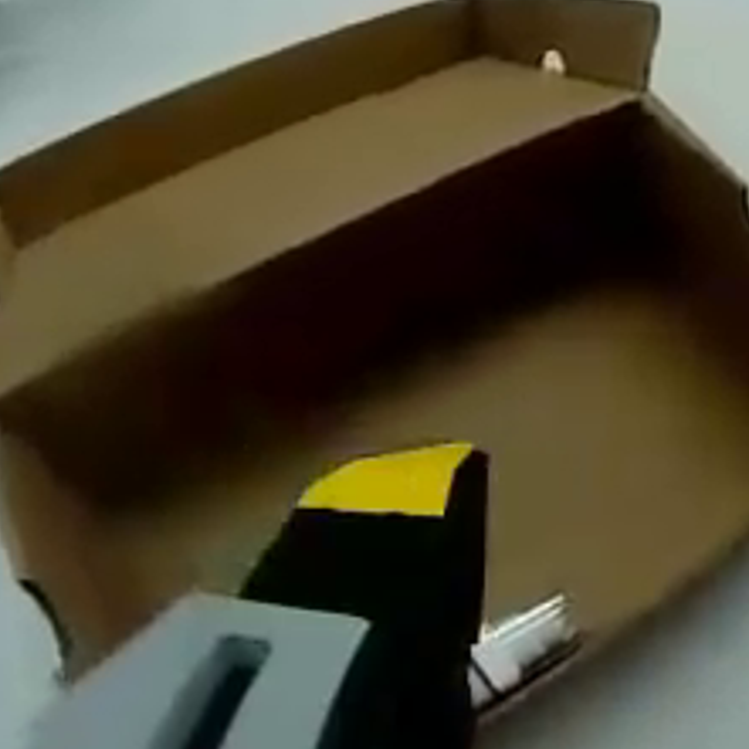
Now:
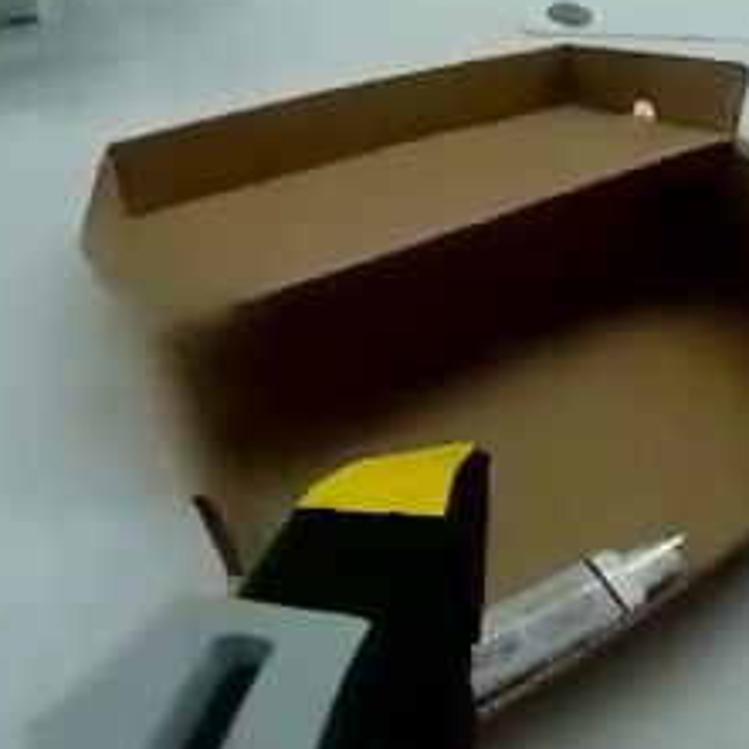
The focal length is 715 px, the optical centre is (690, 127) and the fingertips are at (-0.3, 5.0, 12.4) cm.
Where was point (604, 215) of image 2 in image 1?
[514, 190]
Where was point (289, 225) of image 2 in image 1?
[181, 231]
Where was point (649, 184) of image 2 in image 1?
[557, 153]
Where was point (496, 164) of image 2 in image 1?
[397, 137]
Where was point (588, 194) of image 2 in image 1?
[489, 169]
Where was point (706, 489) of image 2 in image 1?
[650, 518]
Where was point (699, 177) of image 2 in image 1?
[612, 143]
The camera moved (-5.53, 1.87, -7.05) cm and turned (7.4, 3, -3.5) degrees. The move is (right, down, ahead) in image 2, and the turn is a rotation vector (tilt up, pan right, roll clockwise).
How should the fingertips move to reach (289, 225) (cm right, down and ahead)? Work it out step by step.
In image 1: (181, 231)
Lens distortion: too large to triangulate
Depth by eye ≈ 27.0 cm
Right of the camera ≈ -17.2 cm
Down from the camera ≈ 4.2 cm
From the fingertips = (right, down, depth) − fingertips = (-17.2, 4.2, 27.0) − (-0.3, 5.0, 12.4) = (-16.9, -0.8, 14.6) cm
Is that point where the fingertips would close? no
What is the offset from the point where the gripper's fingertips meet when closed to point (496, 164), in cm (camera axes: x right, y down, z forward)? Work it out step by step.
In image 1: (397, 137)
Lens distortion: too large to triangulate
Depth by eye ≈ 34.0 cm
Right of the camera ≈ -9.5 cm
Down from the camera ≈ 1.8 cm
From the fingertips = (right, down, depth) − fingertips = (-9.5, 1.8, 34.0) − (-0.3, 5.0, 12.4) = (-9.2, -3.2, 21.6) cm
Is that point where the fingertips would close? no
